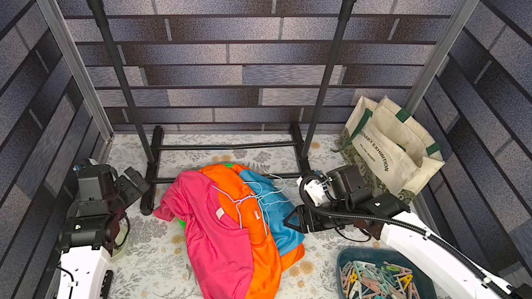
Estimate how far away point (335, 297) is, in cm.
83.2
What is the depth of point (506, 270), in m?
0.755
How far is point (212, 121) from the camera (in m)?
1.237
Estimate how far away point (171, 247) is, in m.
0.927
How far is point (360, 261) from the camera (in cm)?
88.0
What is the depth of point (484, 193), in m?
0.818
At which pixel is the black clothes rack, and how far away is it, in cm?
(299, 146), 115.1 cm
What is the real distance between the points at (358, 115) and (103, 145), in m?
1.014
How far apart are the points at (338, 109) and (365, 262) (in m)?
0.595
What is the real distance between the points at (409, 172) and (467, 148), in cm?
19.5
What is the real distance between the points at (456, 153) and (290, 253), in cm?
61.1
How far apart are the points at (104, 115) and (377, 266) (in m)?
1.102
